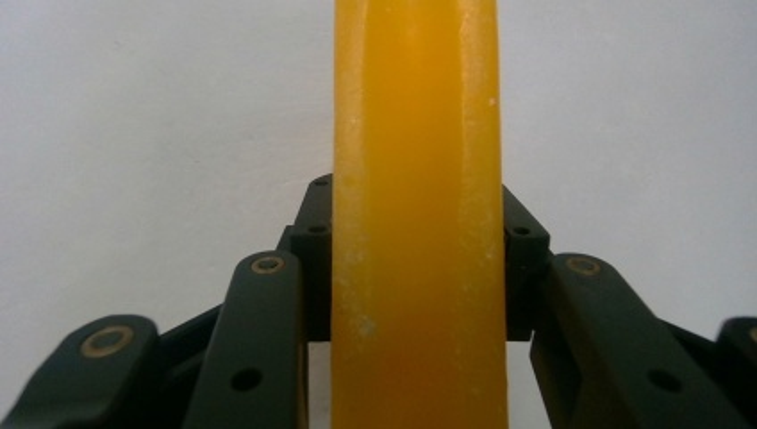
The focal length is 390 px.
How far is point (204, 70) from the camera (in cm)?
13.8
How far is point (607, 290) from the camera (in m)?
0.069
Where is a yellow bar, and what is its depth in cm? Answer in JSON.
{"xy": [418, 378], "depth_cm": 7.0}
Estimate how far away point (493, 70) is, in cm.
7.7
